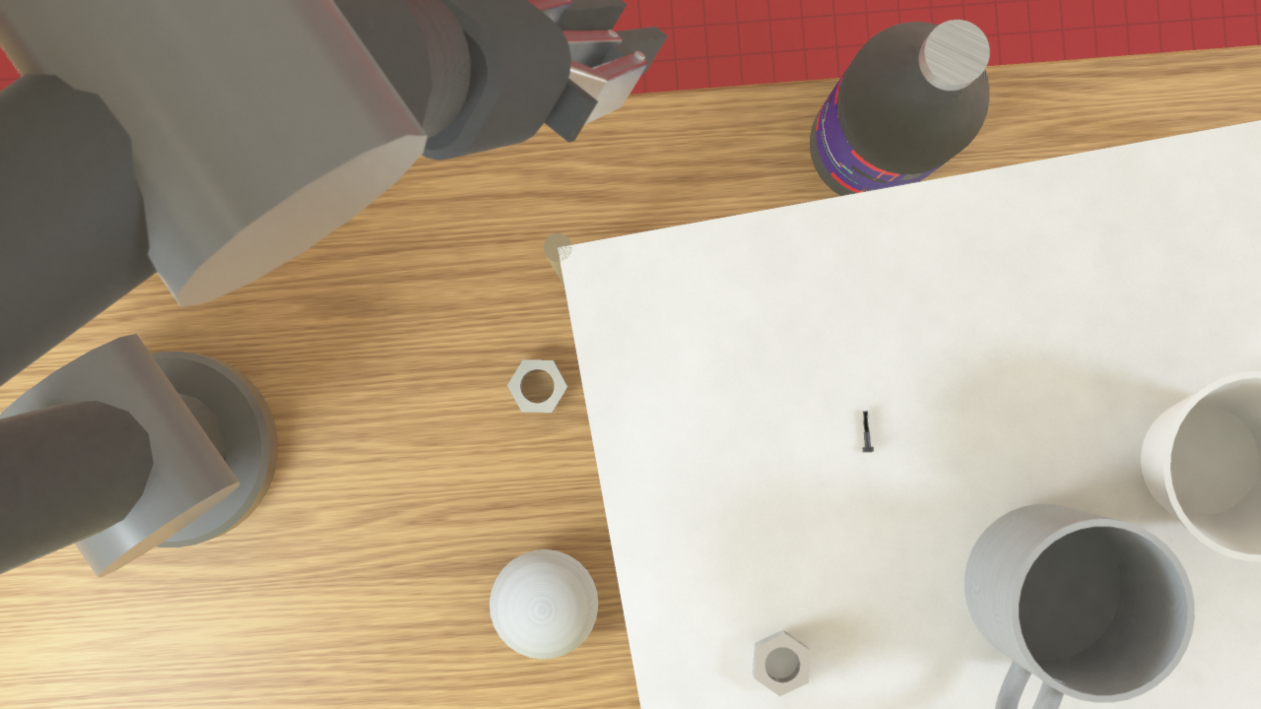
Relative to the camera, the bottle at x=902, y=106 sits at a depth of ninety-one centimetres.
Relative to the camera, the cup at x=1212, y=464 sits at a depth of eighty-six centimetres.
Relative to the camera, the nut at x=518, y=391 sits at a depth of one hundred twelve centimetres.
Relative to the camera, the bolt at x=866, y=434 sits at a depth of eighty-six centimetres.
